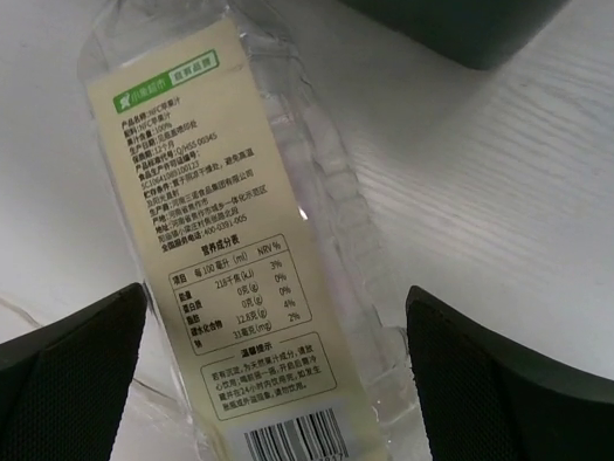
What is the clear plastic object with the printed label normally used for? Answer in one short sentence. It is normally used for holding a drink, such as juice.
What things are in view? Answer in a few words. Clear plastic bottle with a label, black gripper fingers, dark green object, pale surface
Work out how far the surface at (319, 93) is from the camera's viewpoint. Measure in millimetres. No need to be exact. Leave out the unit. 203
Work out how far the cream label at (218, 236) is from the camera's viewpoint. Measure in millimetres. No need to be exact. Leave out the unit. 130
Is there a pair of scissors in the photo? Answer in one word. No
